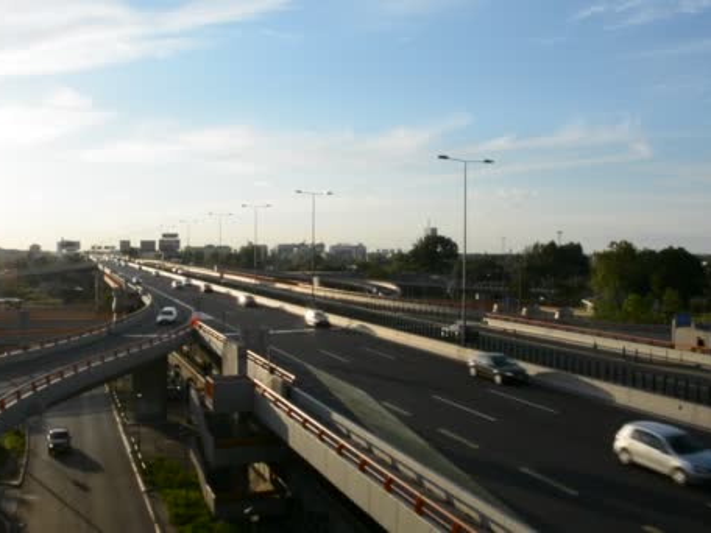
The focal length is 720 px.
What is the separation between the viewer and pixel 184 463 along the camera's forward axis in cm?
3850

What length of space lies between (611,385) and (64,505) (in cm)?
2308

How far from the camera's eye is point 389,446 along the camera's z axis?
1760 centimetres

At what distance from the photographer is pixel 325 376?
3164 cm

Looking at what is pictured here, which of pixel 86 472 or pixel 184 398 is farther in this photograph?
pixel 184 398

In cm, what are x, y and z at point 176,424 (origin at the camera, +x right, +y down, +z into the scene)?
(-1207, 1071, 4824)

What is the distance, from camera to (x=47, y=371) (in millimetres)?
35391

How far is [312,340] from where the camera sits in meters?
46.0

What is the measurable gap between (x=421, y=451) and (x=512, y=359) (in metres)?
13.9

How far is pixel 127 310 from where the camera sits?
78123 mm

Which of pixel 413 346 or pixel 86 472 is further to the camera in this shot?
pixel 413 346

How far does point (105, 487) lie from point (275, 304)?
128ft

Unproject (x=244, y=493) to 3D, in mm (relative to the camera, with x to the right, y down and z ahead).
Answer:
(-4355, 8859, 27950)

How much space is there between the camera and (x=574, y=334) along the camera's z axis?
4718cm

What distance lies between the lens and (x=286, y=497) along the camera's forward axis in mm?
27496

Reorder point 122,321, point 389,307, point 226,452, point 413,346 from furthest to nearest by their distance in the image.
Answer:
point 389,307, point 122,321, point 413,346, point 226,452

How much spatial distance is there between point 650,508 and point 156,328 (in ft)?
152

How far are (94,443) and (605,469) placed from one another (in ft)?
107

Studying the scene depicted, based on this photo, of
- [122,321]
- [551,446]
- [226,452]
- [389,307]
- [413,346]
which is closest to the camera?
[551,446]

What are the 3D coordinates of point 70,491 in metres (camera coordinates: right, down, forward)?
(-13.12, 10.39, 32.72)

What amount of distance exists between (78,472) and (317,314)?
76.5 feet

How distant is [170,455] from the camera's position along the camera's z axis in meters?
39.9

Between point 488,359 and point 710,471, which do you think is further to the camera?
point 488,359
